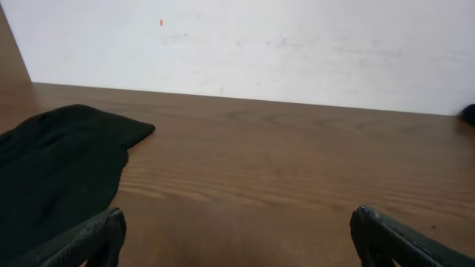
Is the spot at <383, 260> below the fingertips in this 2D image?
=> yes
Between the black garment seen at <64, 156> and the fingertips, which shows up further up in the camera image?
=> the black garment seen at <64, 156>
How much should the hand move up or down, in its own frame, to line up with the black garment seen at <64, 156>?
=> down 11.8 cm
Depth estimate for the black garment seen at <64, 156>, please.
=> about 36.4 cm
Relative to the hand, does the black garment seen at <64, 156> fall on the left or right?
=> left
